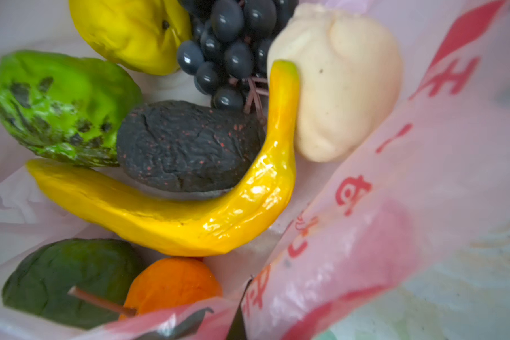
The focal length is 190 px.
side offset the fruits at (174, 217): 5 cm to the left
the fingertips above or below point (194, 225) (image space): below
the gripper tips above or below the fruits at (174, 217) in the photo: below
